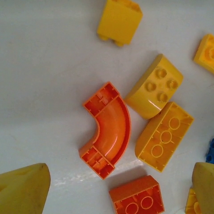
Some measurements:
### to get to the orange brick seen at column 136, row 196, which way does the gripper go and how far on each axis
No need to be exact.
2 centimetres to the right, 8 centimetres down, 5 centimetres forward

